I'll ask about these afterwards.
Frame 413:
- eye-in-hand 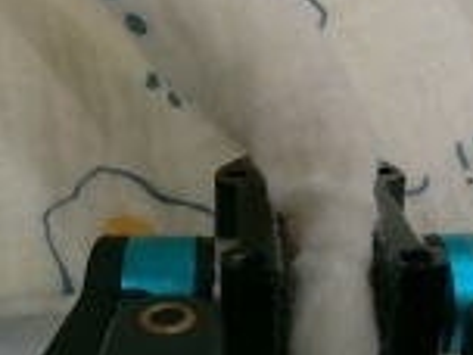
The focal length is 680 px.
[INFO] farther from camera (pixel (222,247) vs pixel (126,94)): Pixel (126,94)
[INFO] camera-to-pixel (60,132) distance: 4.1 in
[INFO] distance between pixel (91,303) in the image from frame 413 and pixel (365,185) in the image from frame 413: 1.5 in
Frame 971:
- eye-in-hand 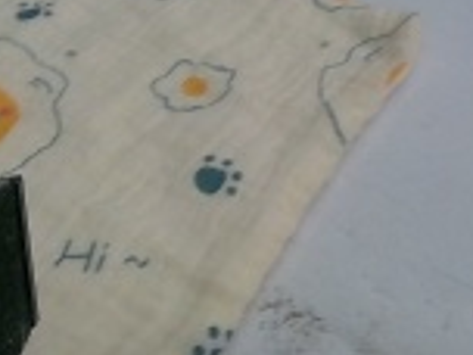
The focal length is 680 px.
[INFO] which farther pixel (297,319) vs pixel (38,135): Pixel (38,135)
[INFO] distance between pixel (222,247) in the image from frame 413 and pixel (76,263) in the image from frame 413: 1.0 in
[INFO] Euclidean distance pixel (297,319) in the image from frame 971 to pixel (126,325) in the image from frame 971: 1.8 in
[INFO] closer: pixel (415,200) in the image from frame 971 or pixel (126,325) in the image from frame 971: Pixel (126,325) in the image from frame 971
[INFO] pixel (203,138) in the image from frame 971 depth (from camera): 8.9 in
